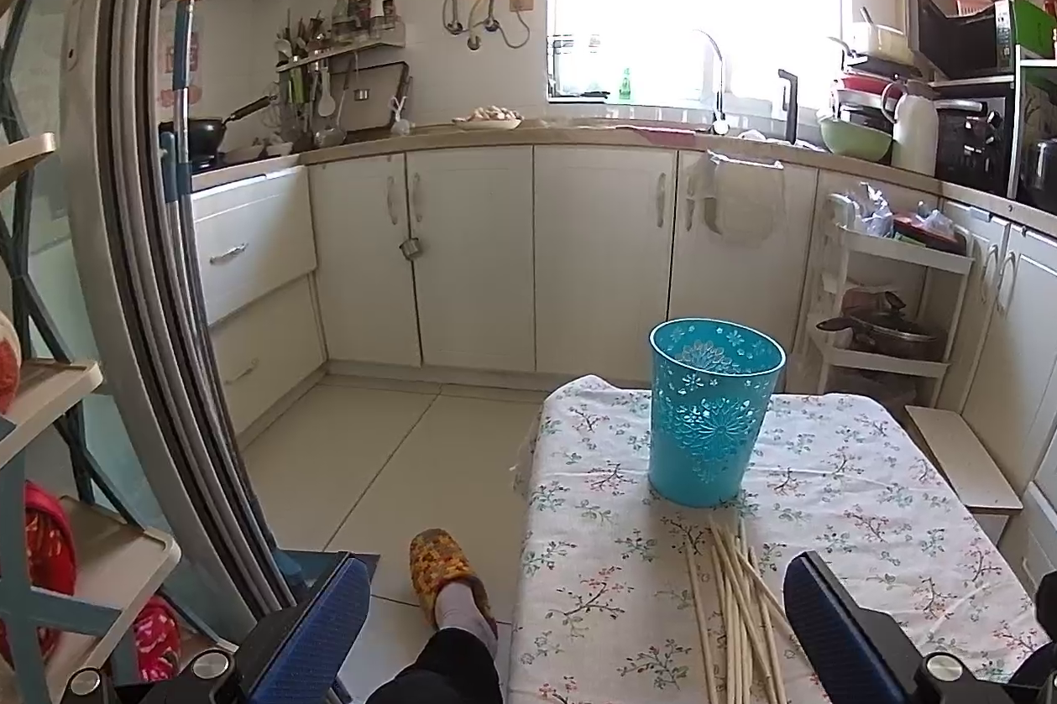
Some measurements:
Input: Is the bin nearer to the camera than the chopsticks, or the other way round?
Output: Should be the chopsticks.
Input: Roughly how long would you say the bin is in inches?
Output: It measures roughly 7.6 inches.
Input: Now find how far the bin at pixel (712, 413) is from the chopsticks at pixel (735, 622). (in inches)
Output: I get 7.0 inches.
